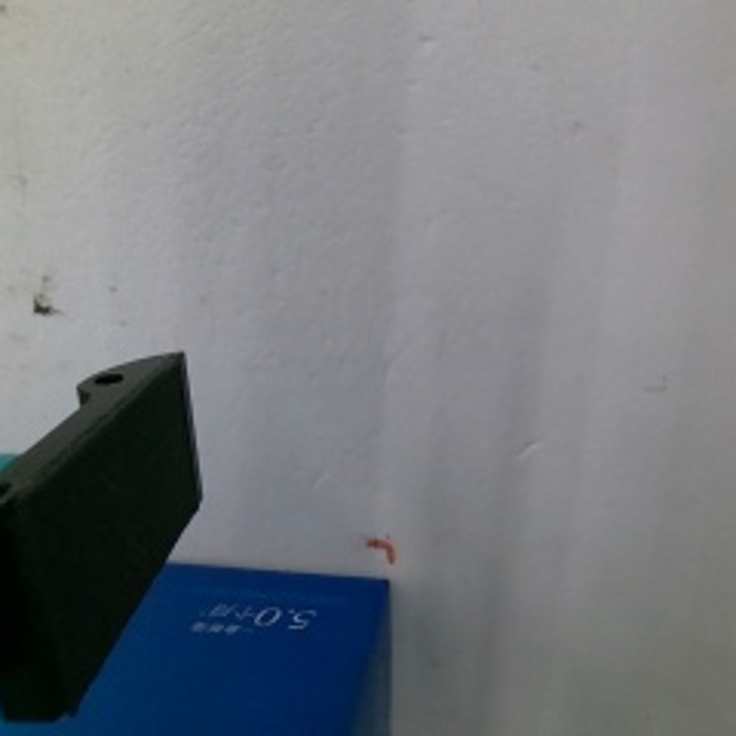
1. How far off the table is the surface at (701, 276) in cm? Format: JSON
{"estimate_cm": 0.0}
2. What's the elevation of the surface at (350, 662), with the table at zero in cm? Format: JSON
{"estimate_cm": 4.0}
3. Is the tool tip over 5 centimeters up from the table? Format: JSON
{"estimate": true}
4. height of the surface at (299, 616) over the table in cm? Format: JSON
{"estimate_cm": 2.3}
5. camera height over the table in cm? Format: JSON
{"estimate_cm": 20.4}
